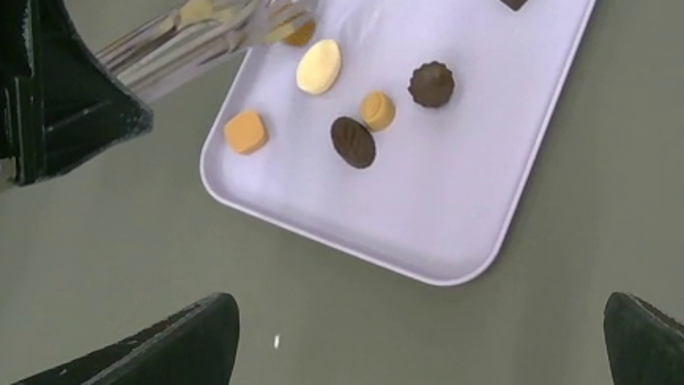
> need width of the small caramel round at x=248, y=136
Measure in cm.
2.9 centimetres
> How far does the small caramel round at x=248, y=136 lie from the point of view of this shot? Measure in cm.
42.3 centimetres
